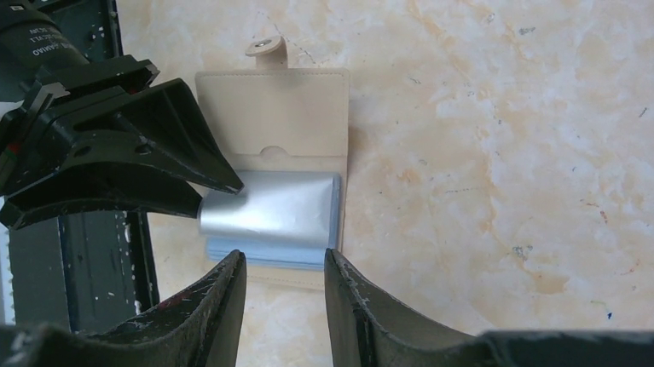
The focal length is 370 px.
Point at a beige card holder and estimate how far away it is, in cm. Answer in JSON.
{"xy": [274, 106], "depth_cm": 24.2}
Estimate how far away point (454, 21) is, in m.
0.266
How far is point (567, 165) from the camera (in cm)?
24.1
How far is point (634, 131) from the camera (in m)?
0.235
